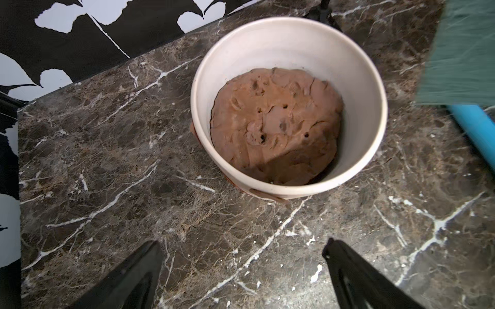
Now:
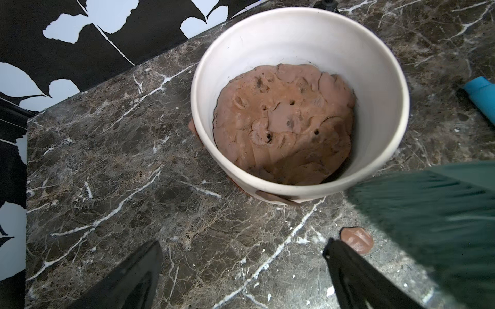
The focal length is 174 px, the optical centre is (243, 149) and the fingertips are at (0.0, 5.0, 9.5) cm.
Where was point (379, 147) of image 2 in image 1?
[361, 151]
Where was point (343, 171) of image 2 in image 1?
[329, 172]
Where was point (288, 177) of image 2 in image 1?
[279, 175]
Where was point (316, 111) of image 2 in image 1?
[307, 115]
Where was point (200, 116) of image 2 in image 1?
[199, 116]
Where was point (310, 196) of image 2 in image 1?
[299, 195]
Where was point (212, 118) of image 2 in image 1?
[210, 118]
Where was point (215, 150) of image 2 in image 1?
[212, 149]
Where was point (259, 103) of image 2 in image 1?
[255, 106]
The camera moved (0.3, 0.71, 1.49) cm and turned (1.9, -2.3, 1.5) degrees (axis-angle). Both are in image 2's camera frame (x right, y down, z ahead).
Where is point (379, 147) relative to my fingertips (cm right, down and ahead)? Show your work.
Same point in image 1: (361, 151)
Lens distortion: small
Without the rotation = (361, 151) rotated by (-1.9, 2.3, -1.5) degrees = (372, 154)
Parallax in x = 372 - 379 = -7 px, too small to triangulate
Estimated depth: about 15.1 cm
Right of the camera = (x - centre x) * depth / focal length = (379 - 243) * 15.1 / 174 = 11.8 cm
Down from the camera = (y - centre y) * depth / focal length = (147 - 149) * 15.1 / 174 = -0.2 cm
From the fingertips = (right, down, depth) - fingertips = (11.8, -0.2, 15.1) - (0.0, 5.0, 9.5) = (11.8, -5.2, 5.6) cm
Between the fingers? no
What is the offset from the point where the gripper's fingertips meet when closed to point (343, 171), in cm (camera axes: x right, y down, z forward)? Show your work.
Same point in image 1: (329, 172)
Lens distortion: small
Without the rotation = (329, 172) rotated by (-1.9, 2.3, -1.5) degrees = (339, 176)
Parallax in y = 176 - 171 = 5 px, too small to triangulate
Estimated depth: about 19.9 cm
Right of the camera = (x - centre x) * depth / focal length = (343 - 243) * 19.9 / 174 = 11.4 cm
Down from the camera = (y - centre y) * depth / focal length = (171 - 149) * 19.9 / 174 = 2.5 cm
From the fingertips = (right, down, depth) - fingertips = (11.4, 2.5, 19.9) - (0.0, 5.0, 9.5) = (11.4, -2.5, 10.4) cm
Between the fingers? no
